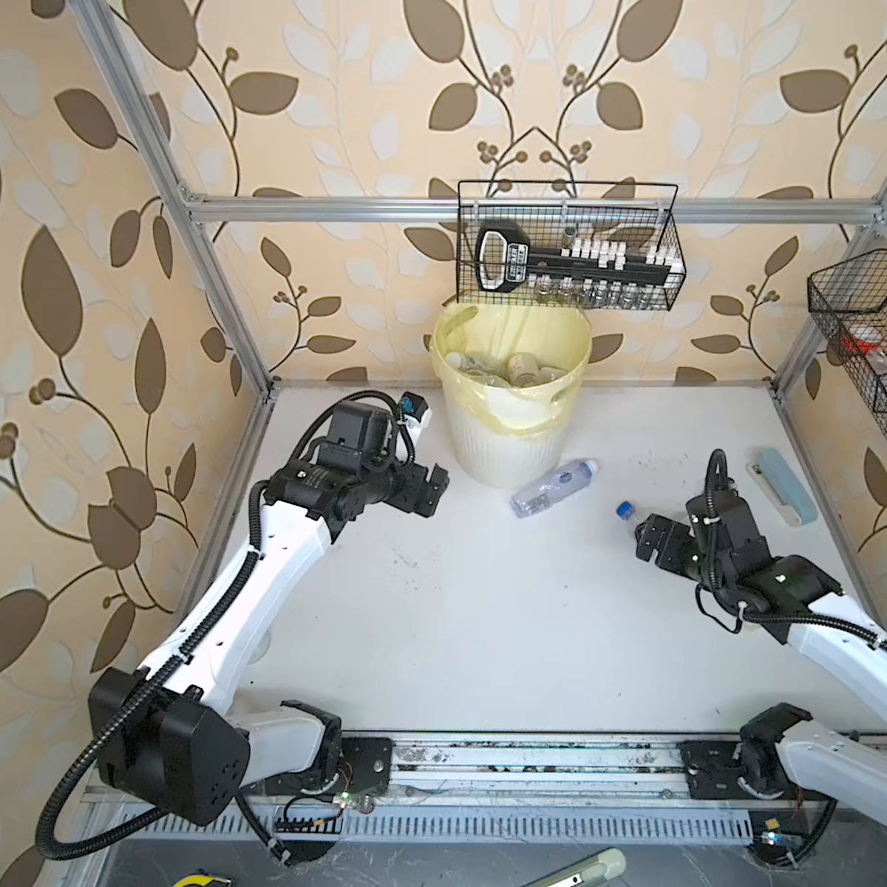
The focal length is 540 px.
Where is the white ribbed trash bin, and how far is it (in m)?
(504, 440), 0.895 m
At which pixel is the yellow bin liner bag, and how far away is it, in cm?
(517, 370), 98.7 cm
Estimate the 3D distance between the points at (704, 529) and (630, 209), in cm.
57.0
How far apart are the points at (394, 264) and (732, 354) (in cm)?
74.6
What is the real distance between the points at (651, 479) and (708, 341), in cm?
34.2
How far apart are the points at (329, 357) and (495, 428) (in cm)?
51.1
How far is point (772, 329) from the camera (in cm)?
114.1
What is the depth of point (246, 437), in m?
1.200
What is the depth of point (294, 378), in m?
1.264
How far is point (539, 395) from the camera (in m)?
0.819
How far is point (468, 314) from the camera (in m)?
0.979
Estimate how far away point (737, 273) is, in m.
1.040
